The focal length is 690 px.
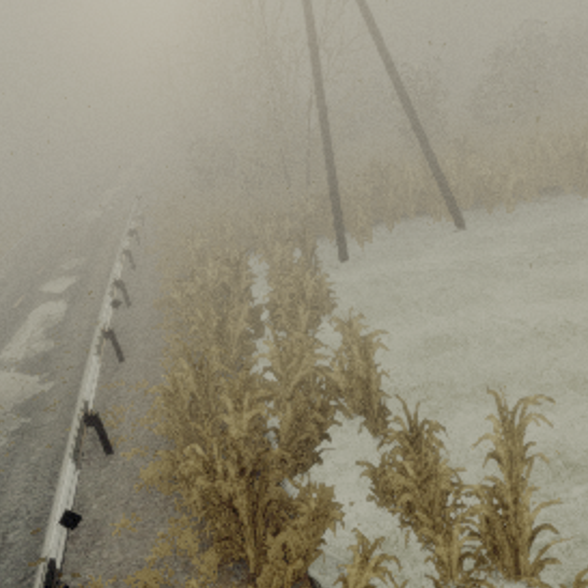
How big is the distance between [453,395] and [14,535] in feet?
26.9

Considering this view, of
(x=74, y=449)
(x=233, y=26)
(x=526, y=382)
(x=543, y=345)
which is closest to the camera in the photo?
(x=74, y=449)

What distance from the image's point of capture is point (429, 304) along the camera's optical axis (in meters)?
17.5

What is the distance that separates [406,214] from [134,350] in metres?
11.9

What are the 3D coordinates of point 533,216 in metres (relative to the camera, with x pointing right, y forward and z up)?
(7.06, 21.91, 2.14)

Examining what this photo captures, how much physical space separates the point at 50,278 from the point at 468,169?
1656cm

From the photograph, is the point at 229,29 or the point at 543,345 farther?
the point at 229,29

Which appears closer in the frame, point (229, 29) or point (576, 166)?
point (576, 166)

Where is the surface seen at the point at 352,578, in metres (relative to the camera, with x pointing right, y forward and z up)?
(0.67, 7.67, -3.31)

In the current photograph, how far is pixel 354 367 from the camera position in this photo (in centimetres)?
1215

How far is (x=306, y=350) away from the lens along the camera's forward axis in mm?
12941

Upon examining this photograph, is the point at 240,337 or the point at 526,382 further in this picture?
the point at 240,337

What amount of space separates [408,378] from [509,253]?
6963 millimetres

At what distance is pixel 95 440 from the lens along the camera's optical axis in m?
13.3

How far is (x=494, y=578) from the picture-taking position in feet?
27.2

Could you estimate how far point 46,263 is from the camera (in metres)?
31.4

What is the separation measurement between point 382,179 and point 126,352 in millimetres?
11681

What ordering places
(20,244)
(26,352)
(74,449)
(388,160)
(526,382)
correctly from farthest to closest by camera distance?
(20,244) > (388,160) > (26,352) > (526,382) > (74,449)

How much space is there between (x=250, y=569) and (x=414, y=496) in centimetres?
232

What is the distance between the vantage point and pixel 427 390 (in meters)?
13.5

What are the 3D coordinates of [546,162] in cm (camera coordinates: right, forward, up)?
(804, 2397, 404)
